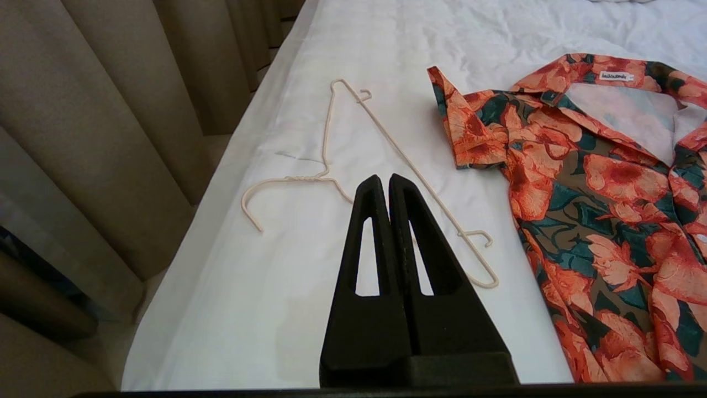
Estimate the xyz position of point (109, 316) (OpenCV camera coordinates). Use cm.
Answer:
(-58.0, 26.6, 83.8)

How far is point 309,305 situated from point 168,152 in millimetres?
827

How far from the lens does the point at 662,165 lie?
0.48 metres

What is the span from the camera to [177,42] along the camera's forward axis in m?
1.09

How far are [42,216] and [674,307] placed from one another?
2.789 ft

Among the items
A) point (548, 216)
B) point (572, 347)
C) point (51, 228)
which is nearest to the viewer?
point (572, 347)

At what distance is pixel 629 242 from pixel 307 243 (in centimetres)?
35.4

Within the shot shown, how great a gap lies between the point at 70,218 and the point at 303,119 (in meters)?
0.48

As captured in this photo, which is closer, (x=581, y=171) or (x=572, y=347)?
(x=572, y=347)

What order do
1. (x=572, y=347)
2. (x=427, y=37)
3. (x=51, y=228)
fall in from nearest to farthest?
(x=572, y=347) → (x=51, y=228) → (x=427, y=37)

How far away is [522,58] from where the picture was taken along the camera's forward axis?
72.3 cm

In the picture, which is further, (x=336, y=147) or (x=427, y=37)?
(x=427, y=37)

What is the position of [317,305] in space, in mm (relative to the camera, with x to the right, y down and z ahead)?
(-34, 92, 323)

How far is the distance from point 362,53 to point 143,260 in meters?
0.72

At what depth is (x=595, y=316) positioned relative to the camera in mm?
342

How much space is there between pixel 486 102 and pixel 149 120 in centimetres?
77.0

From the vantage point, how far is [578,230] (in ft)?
1.35

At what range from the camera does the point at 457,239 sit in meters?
0.39

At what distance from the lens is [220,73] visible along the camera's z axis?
1240 mm

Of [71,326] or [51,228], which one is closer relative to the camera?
[51,228]

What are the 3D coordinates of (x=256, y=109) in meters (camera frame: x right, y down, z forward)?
(-0.141, -0.136, 0.514)

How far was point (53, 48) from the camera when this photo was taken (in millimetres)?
575

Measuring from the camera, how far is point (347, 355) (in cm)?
6.9
